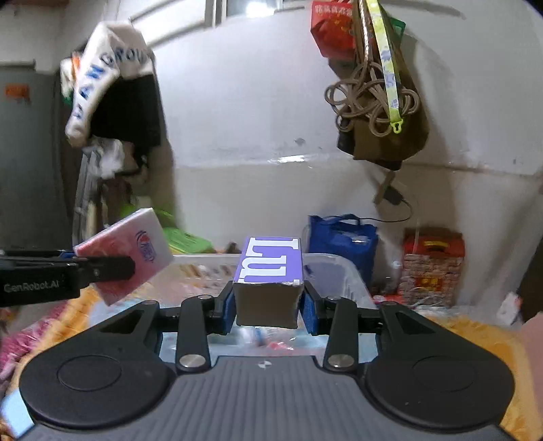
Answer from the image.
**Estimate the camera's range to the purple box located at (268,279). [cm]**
Roughly 11 cm from the viewpoint.

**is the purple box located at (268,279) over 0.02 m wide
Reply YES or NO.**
YES

